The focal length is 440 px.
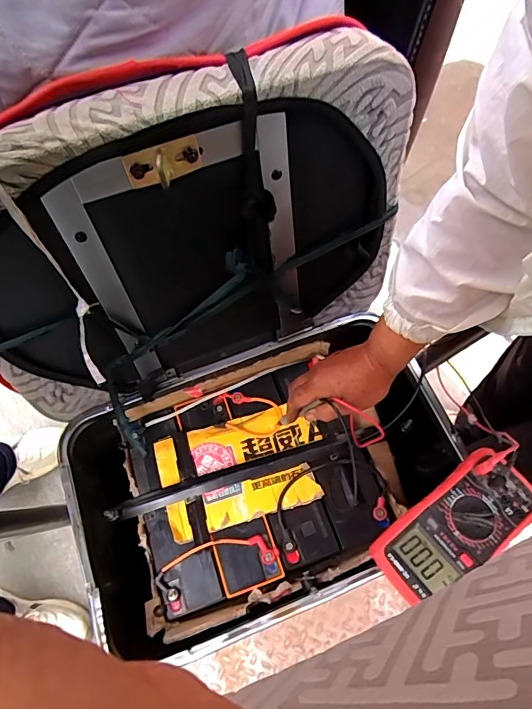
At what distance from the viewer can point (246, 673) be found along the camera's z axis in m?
0.72

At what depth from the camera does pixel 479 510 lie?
477 millimetres

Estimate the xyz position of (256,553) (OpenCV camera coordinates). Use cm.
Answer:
(-1.2, 25.5, 55.6)

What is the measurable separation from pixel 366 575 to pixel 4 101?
0.61 m

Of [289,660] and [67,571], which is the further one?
[67,571]

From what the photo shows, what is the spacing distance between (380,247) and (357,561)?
1.293ft

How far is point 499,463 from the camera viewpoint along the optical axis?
48.8 centimetres

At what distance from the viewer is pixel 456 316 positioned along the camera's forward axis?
0.41 m

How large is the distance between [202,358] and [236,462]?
0.500 ft

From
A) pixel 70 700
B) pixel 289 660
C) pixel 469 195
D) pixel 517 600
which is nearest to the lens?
pixel 70 700

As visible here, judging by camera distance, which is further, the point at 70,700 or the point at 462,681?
the point at 462,681

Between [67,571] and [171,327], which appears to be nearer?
[171,327]

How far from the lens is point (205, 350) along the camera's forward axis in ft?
1.90

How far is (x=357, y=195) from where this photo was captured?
479 mm

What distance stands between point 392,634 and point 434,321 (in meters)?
0.27

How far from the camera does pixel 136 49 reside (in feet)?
1.27

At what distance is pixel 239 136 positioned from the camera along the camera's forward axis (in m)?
0.39

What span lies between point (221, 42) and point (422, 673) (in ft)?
1.70

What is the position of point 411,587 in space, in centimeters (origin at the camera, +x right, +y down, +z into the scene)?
(14.8, 23.8, 44.4)

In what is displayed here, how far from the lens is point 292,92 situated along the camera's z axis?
1.235 ft

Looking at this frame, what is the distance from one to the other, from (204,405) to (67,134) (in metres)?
0.39

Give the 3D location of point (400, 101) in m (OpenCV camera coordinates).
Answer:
(0.124, -0.234, 0.417)

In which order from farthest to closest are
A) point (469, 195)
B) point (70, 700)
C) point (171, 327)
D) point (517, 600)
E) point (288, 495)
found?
point (288, 495) > point (171, 327) > point (469, 195) > point (517, 600) > point (70, 700)
